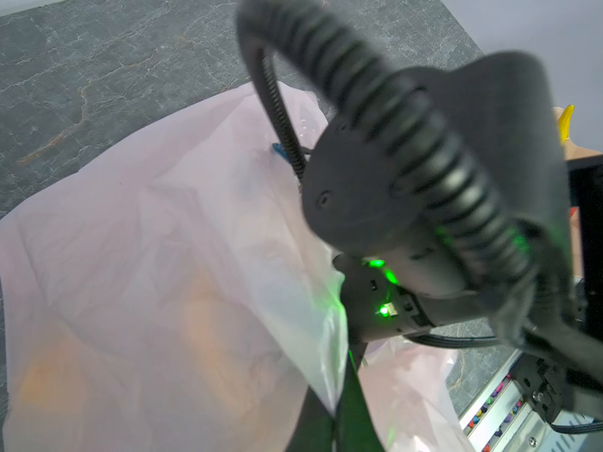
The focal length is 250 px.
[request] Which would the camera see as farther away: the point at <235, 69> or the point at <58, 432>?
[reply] the point at <235, 69>
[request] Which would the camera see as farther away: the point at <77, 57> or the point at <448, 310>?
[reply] the point at <77, 57>
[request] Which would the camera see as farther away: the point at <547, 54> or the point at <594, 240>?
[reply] the point at <547, 54>
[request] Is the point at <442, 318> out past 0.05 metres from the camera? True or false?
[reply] true
